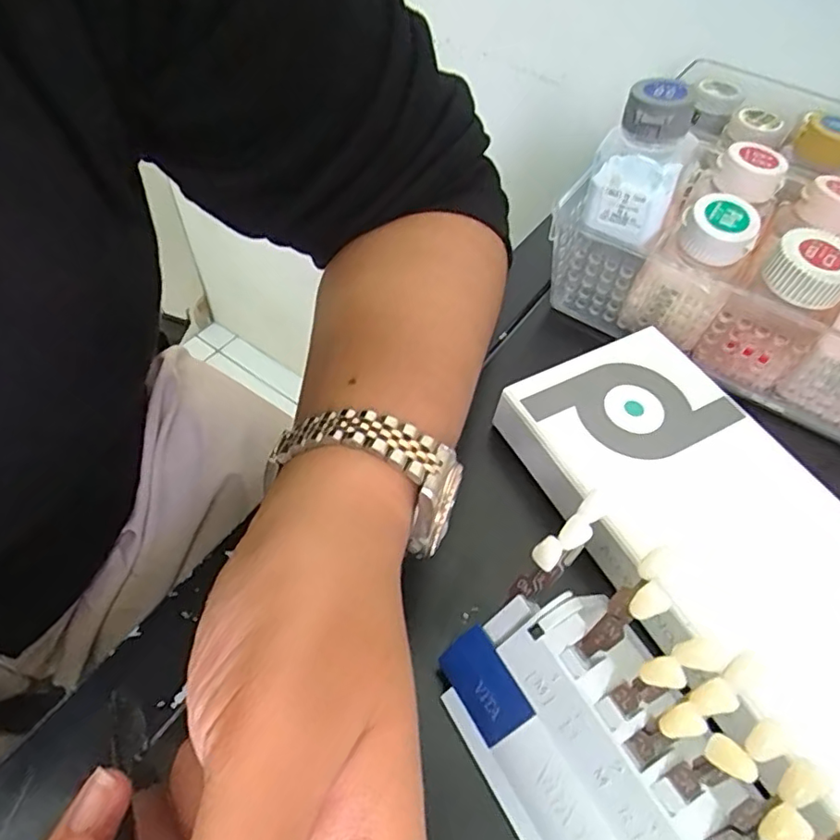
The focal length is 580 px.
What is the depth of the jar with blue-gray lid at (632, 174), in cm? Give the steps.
Edges: (680, 80), (603, 239)
True size ≈ 8.4 cm
Size in the image = √((680 - 603)² + (239 - 80)²) = 177 px
Depth = focal length × true size / size in the image = 580 × 8.4 / 177 = 27.5 cm
